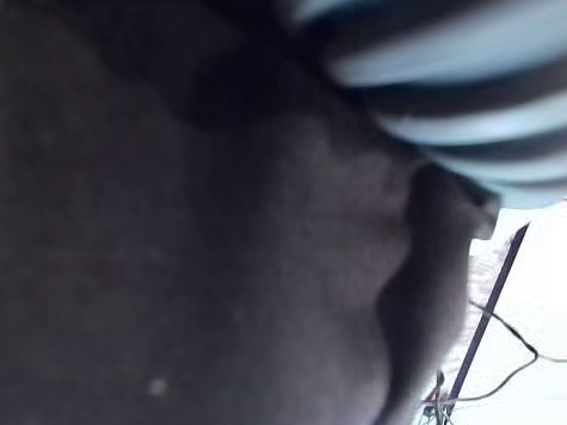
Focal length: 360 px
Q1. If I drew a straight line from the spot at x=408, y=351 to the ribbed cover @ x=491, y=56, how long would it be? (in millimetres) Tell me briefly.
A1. I get 53 mm.

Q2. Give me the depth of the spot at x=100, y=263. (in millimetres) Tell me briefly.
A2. Around 80 mm.

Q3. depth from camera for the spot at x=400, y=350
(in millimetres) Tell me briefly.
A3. Somewhere near 70 mm.

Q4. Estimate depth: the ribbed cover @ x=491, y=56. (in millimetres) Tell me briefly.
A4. That's 51 mm.

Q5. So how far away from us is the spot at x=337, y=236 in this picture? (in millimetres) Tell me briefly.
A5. Maybe 70 mm.

